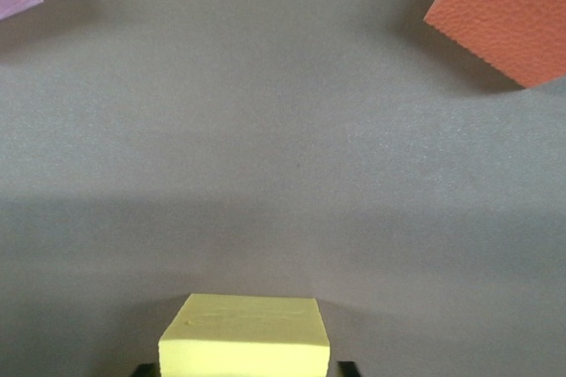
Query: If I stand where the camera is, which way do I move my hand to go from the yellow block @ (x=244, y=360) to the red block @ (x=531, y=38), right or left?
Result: right
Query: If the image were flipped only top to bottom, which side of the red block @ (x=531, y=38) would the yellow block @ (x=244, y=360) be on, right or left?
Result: left
